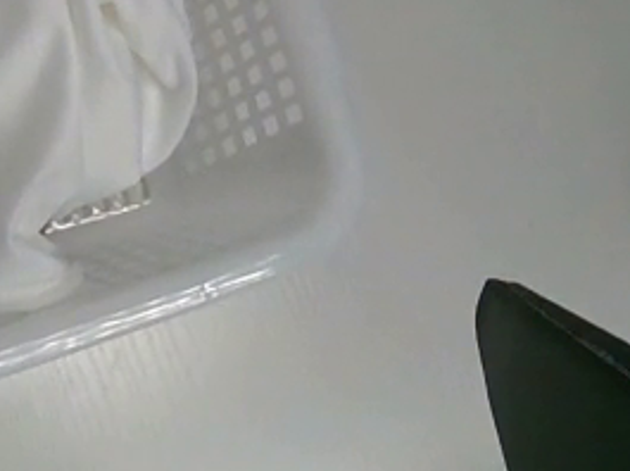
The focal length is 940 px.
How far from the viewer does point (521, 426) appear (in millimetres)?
136

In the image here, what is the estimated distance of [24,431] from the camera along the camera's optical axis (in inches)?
14.52

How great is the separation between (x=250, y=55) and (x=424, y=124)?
0.499 feet

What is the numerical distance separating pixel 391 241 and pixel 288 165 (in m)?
0.12

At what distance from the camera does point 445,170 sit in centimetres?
48.5

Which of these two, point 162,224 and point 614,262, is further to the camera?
point 614,262

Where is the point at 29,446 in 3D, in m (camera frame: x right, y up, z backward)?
(-0.115, -0.085, -0.369)

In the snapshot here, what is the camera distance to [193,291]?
304mm

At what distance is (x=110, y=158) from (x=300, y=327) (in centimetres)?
16.7

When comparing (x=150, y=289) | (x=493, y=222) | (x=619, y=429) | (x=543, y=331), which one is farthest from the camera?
(x=493, y=222)

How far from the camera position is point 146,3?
0.29 meters

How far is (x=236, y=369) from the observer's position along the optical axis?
0.41 m

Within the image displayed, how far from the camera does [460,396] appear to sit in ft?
1.53

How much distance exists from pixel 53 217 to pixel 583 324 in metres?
0.20

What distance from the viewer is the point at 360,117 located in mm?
467

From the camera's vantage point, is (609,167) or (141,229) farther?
(609,167)

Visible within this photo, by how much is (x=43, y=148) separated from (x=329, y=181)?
0.11 meters

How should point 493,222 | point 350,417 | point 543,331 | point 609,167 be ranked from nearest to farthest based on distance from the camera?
point 543,331
point 350,417
point 493,222
point 609,167

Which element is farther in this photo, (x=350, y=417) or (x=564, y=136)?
(x=564, y=136)

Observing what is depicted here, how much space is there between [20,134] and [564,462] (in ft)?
0.67

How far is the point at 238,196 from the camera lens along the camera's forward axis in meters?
0.37

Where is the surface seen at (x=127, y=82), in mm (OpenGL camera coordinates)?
(-60, 49, -291)

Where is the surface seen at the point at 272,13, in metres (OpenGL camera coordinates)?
(-0.016, 0.082, -0.343)
